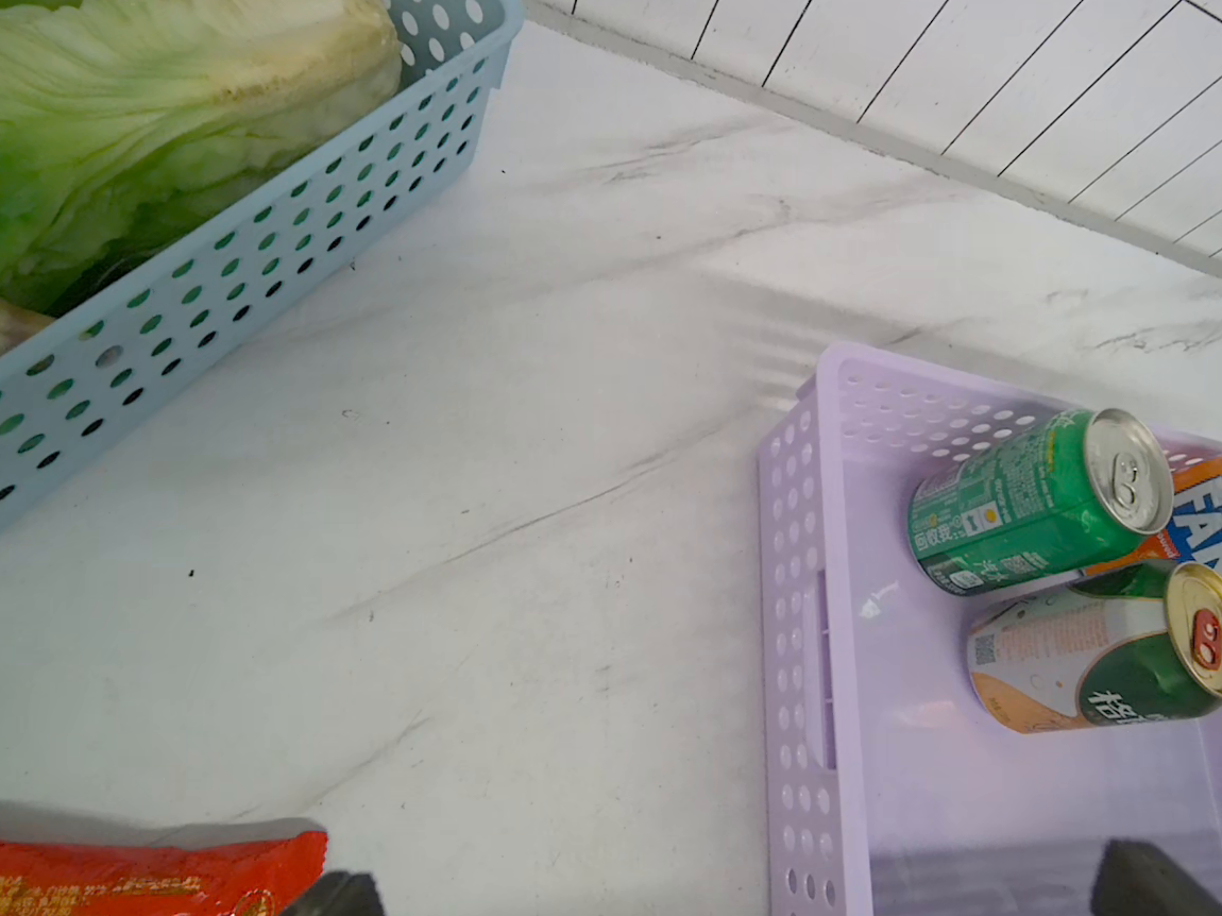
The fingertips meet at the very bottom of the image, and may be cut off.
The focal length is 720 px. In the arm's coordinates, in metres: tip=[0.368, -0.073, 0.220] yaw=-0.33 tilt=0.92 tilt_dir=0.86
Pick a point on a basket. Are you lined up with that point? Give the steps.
Basket: pixel (795, 732)
Spot straight below the gripper: (460, 819)
Error right in the image ≈ 0.123 m
Error up in the image ≈ 0.029 m
Image right, in the arm's axes = (cos(yaw), sin(yaw)) = (cos(-0.33), sin(-0.33)) = (0.946, -0.324)
Image up, in the arm's axes = (-sin(yaw), cos(yaw)) = (0.324, 0.946)
Move = error right * image right + error up * image up = 0.123 * (0.946, -0.324) + 0.029 * (0.324, 0.946) = (0.126, -0.012) m
Goal = tip + move = (0.368, -0.073) + (0.126, -0.012) = (0.494, -0.085) m
Length of the move = sqrt(0.126^2 + (-0.012)^2) = 0.127 m
Lined up (within 0.02 m)? 0.127 >= 0.02, so no
